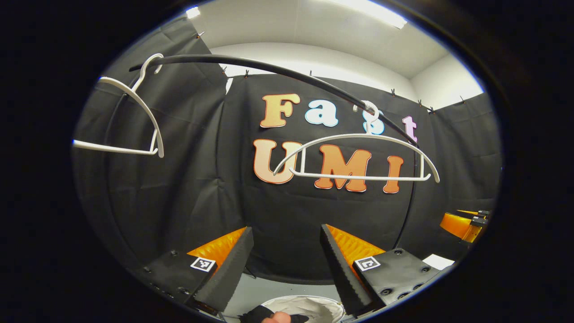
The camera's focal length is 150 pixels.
Prompt: Work out how far the point at (267, 108) is from the point at (295, 241). Use millimeters.
Response: 1019 mm

Prompt: How much distance separates the camera from the point at (243, 111)? Use millimeters.
Response: 923 mm

Prompt: For this image, determine the depth of the point at (295, 241). Use millimeters.
Response: 817 mm

Prompt: Along the viewing direction, how far away is the point at (207, 134)? Use millimeters.
Response: 827 mm

Prompt: How far away does the point at (267, 108) sit from the point where this was shot? Use millimeters.
Response: 891 mm

Prompt: Find the depth of the point at (263, 197). Use millimeters.
Response: 861 mm

Prompt: Measure the point at (243, 111) to the point at (387, 159), straight line. Use millimeters.
Response: 1074 mm

Prompt: Please determine how far apart the point at (343, 86) and the point at (207, 134) are. Use millimeters.
Response: 1029 mm

